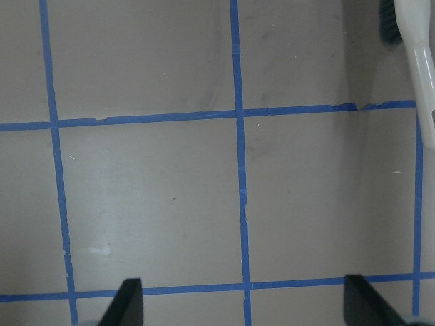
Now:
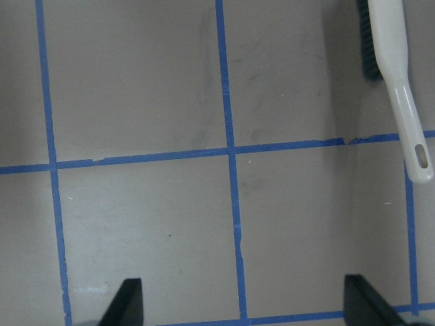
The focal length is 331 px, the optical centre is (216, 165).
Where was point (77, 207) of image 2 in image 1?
[79, 168]
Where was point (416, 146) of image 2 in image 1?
[433, 111]
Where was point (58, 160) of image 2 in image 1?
[59, 118]
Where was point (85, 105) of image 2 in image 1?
[88, 60]
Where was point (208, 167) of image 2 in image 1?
[215, 130]
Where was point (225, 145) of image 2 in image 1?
[233, 108]
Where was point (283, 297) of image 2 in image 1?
[286, 262]
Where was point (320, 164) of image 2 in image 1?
[330, 130]
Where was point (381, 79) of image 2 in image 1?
[399, 42]
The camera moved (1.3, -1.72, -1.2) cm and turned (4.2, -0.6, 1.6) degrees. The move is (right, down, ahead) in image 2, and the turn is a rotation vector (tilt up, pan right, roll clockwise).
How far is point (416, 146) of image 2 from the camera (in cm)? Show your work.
Same point in image 1: (433, 111)
Lens distortion: small
With the camera's turn undone = (433, 111) rotated by (-4.2, 0.6, -1.6) degrees = (435, 129)
Disparity in x = 435 − 416 = 19 px
Pixels from centre = 435 − 216 = 219 px
Depth = (focal length × move right − pixels from centre × move ahead) / disparity = (331 × 1.3 − 219 × (-1.2)) / 19 = (430.3 − (-262.8)) / 19 = 693.1 / 19 = 36.5 cm
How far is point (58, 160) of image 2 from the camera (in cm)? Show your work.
Same point in image 1: (59, 118)
Lens distortion: small
With the camera's turn undone = (59, 118) rotated by (-4.2, 0.6, -1.6) degrees = (63, 147)
Disparity in y = 147 − 160 = -13 px
Pixels from centre = 147 − 165 = -18 px
Depth = (focal length × move down − pixels from centre × move ahead) / disparity = (331 × (-1.72) − (-18) × (-1.2)) / (-13) = (-569.32 − 21.6) / (-13) = -590.92 / (-13) = 45.5 cm
